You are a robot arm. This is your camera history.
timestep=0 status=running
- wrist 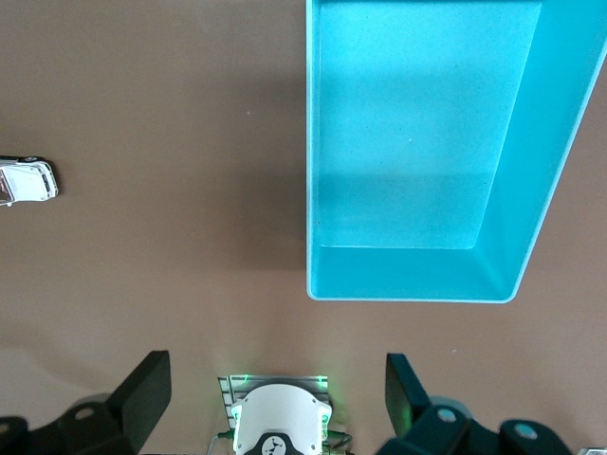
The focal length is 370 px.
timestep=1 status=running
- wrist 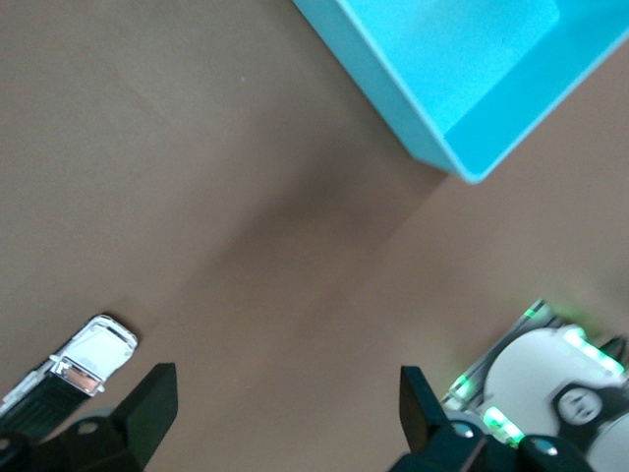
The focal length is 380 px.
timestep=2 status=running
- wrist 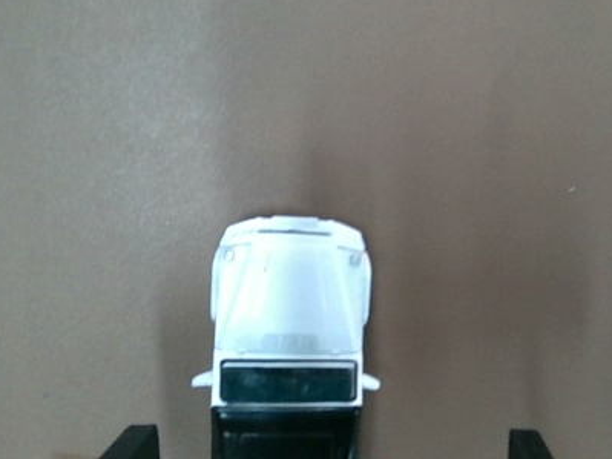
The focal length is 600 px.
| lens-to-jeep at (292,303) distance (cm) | 18.9 |
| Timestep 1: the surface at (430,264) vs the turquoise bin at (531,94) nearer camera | turquoise bin at (531,94) |
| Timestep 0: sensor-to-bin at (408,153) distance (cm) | 44.0 |
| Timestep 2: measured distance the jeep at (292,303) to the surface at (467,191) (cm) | 7.7 |
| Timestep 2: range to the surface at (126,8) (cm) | 20.4 |
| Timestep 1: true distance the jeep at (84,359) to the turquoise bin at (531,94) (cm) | 48.6 |
